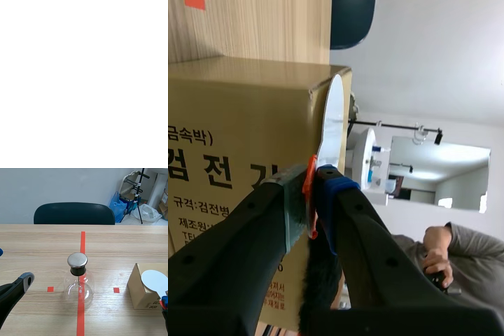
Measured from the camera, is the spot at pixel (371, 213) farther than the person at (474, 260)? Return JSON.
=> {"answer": false}
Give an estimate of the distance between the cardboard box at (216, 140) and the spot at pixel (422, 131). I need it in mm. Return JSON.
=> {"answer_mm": 1966}
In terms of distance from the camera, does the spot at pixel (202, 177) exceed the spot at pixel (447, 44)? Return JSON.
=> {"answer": false}
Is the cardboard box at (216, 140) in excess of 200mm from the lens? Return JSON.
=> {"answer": false}
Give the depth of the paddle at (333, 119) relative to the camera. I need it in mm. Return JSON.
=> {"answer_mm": 149}
